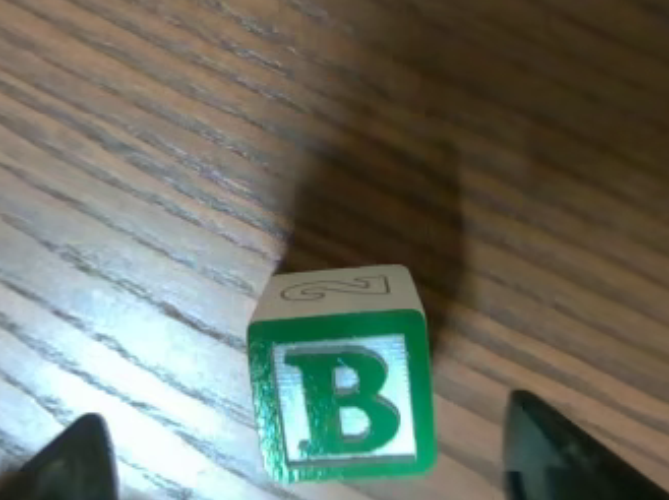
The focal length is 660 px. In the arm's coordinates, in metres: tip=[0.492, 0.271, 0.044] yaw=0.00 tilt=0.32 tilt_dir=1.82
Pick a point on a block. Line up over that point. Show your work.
Block: pixel (338, 322)
Going straight down, the gripper lands at: (295, 412)
Error right in the picture ~ 0.007 m
Error up in the picture ~ 0.016 m
Picture right, in the arm's axes = (cos(yaw), sin(yaw)) = (cos(0.00), sin(0.00)) = (1.000, 0.000)
Picture up, in the arm's axes = (-sin(yaw), cos(yaw)) = (0.000, 1.000)
Move = error right * picture right + error up * picture up = 0.007 * (1.000, 0.000) + 0.016 * (0.000, 1.000) = (0.007, 0.016) m
New position = tip + move = (0.492, 0.271) + (0.007, 0.016) = (0.499, 0.287) m
Distance to move = sqrt(0.007**2 + 0.016**2) = 0.017 m
Already lined up (within 0.02 m)? 0.017 < 0.02, so yes
